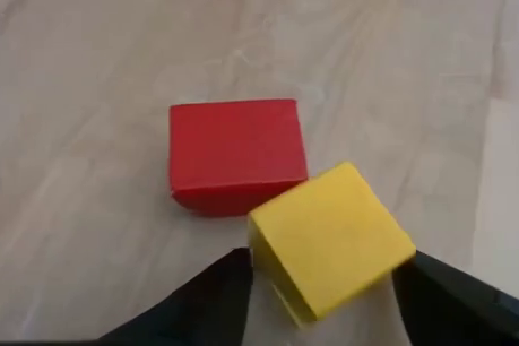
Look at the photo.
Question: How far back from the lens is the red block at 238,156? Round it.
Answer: 10 cm

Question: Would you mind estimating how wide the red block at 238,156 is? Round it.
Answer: 4 cm

